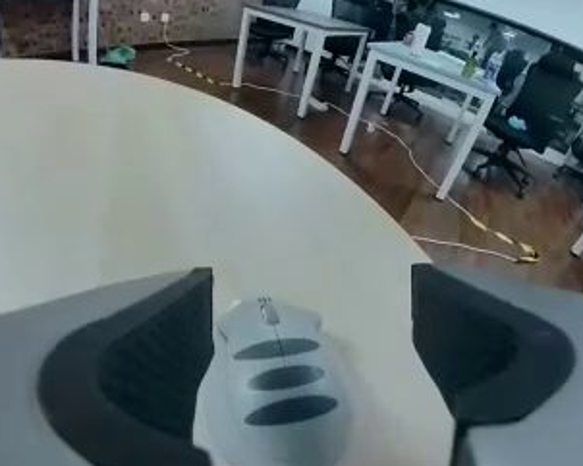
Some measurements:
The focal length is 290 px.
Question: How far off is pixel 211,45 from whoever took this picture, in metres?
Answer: The depth is 3.054 metres.

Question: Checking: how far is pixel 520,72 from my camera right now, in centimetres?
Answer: Depth: 232.7 centimetres.

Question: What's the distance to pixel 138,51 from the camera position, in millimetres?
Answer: I'd say 2431 millimetres.

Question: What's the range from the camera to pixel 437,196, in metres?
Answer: Roughly 1.724 metres.

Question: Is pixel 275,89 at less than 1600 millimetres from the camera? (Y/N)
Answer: N.

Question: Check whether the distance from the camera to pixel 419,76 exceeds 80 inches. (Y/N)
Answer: Y.

